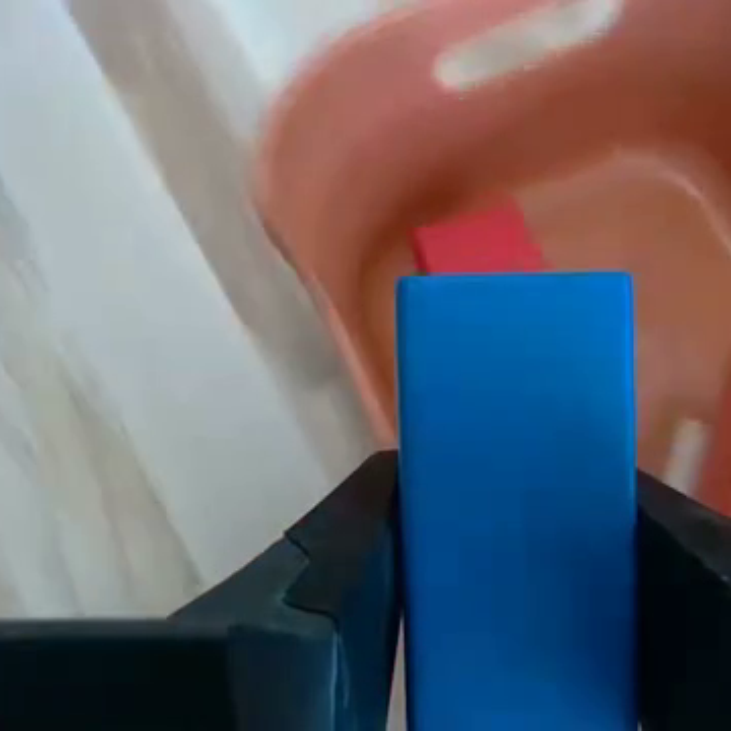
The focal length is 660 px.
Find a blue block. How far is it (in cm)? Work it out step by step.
Position in the image: (514, 338)
Endpoints: (401, 503), (635, 502)
Apparent span = √((635 - 401)² + (503 - 502)²) = 234 px
True span ≈ 2.6 cm
Distance from the camera = focal length × true span / apparent span = 660 × 2.6 / 234 = 7.3 cm
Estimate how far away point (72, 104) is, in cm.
21.5
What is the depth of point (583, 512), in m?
0.071
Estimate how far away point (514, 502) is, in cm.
7.1
